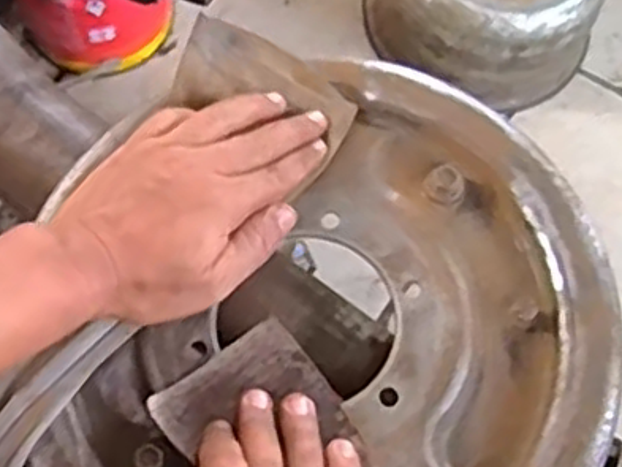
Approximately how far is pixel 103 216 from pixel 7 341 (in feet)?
0.256

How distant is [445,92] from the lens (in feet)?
1.667

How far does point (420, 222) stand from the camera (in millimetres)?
493

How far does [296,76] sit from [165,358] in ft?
0.571

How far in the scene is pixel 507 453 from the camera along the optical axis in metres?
0.448

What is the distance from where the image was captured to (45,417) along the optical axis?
441 mm

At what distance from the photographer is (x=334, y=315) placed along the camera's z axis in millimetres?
506

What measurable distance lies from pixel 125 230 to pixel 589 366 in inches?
9.07

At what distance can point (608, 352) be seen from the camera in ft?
1.481

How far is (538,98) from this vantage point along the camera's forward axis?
93.9 cm

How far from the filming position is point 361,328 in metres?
0.509

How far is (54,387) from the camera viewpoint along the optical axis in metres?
0.445

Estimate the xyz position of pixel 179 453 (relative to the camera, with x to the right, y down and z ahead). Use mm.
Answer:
(-64, 107, 444)

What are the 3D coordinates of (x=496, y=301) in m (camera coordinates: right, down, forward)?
(0.094, 0.035, 0.476)

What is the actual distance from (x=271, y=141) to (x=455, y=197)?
10.1 centimetres

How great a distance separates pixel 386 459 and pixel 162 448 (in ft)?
0.356

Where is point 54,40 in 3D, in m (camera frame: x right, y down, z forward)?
(-0.243, -0.183, 0.855)

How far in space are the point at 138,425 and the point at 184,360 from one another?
39mm
